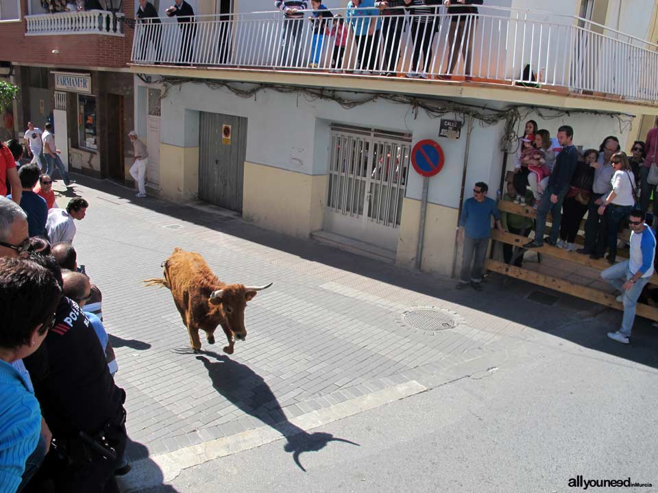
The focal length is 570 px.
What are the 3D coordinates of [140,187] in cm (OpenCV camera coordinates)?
(-519, -163, 1563)

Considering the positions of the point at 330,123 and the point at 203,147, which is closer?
the point at 330,123

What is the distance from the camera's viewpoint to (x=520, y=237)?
9.27 meters

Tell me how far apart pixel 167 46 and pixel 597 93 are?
32.3 feet

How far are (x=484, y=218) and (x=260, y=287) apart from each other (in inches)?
194

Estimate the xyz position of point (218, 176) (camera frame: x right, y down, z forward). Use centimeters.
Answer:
(-290, -184, 1488)

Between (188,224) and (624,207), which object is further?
(188,224)

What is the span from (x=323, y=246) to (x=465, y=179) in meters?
3.53

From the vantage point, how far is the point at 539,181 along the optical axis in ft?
29.7

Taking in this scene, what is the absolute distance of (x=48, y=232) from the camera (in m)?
6.49

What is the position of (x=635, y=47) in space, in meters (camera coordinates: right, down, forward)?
(5.52, -3.59, 10.26)

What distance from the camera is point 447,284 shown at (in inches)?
391

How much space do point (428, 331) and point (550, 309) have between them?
7.56 feet

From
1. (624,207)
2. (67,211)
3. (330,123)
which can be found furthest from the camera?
(330,123)

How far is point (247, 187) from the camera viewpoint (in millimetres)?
13586

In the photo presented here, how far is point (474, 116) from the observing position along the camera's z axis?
945 centimetres

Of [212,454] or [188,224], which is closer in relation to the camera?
[212,454]

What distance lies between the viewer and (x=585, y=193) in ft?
28.6

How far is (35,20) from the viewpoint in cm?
1731

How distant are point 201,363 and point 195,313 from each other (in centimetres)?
77

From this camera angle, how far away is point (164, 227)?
12734mm

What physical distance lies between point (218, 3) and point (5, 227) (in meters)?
11.7

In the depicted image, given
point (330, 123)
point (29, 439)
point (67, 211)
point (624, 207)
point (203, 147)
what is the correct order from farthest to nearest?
point (203, 147) > point (330, 123) > point (624, 207) > point (67, 211) > point (29, 439)
